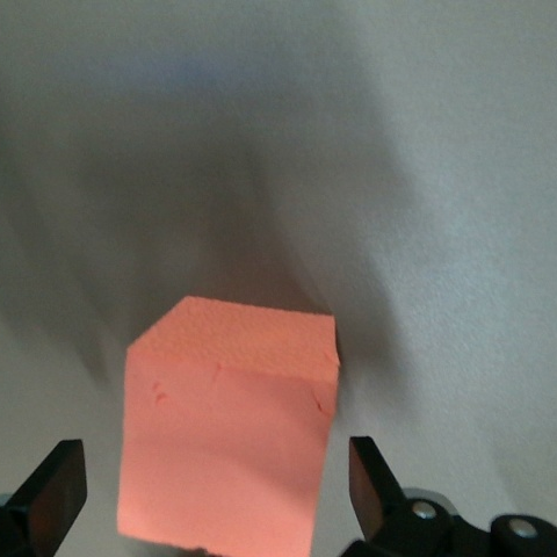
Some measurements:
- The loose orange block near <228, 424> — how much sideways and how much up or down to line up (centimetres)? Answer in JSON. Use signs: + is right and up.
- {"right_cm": 0.5, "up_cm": 2.7}
